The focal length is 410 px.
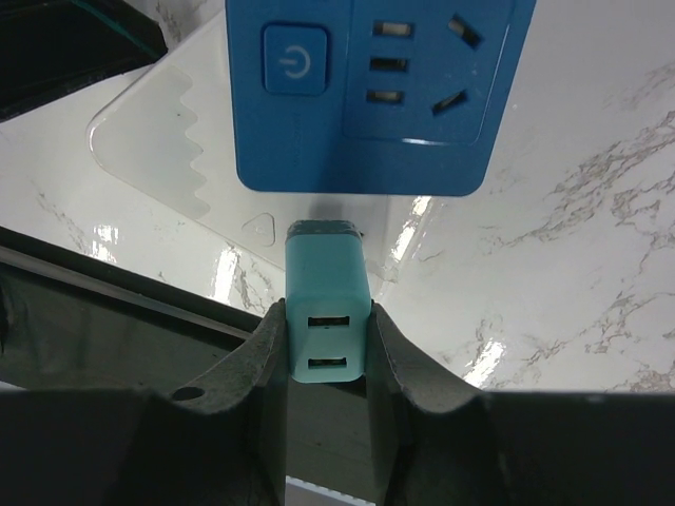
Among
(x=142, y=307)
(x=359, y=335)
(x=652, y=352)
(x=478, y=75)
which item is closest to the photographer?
(x=478, y=75)

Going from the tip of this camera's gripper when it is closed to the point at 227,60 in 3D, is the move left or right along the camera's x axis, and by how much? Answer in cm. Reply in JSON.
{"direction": "left", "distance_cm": 3.4}

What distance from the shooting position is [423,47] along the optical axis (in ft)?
0.262

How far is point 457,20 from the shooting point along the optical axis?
0.259 feet

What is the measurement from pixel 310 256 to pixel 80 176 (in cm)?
15.8

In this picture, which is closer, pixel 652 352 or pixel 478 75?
pixel 478 75

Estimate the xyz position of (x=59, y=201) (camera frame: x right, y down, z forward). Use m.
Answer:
(-0.154, -0.029, 0.228)

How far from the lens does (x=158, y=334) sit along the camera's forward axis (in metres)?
0.270

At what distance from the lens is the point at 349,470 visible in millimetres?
314

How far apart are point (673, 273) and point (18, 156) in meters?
0.337

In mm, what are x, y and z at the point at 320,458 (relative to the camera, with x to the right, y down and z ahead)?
(-12, 154, 311)

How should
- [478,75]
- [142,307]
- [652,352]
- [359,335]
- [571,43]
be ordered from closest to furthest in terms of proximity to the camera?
[478,75] → [359,335] → [571,43] → [652,352] → [142,307]

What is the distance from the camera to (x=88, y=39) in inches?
5.25

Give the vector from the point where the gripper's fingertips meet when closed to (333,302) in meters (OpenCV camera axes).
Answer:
(0.001, -0.007, -0.028)

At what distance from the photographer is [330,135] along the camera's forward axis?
8.8 centimetres

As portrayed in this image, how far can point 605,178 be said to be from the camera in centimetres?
17.8

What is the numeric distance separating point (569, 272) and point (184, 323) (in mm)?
226

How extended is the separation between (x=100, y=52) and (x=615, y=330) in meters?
0.266

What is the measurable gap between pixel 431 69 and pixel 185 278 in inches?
7.96

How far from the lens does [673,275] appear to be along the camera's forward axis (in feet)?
0.646

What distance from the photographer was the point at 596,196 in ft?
0.599

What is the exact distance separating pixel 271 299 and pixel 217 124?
12.0cm

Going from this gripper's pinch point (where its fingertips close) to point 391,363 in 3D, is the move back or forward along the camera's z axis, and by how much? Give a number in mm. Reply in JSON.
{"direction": "back", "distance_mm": 60}

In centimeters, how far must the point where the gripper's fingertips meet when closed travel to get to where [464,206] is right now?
8.9

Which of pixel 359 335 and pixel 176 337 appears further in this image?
pixel 176 337

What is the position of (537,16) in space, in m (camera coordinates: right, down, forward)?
(0.075, -0.088, 0.151)
